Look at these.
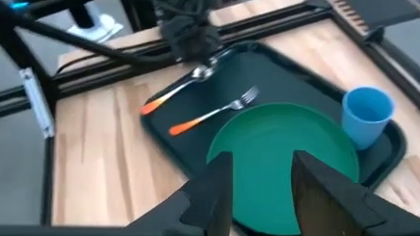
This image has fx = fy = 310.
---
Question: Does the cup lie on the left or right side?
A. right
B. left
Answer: A.

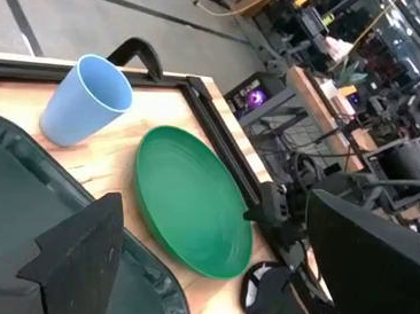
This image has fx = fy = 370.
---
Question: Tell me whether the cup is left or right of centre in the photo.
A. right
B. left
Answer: B.

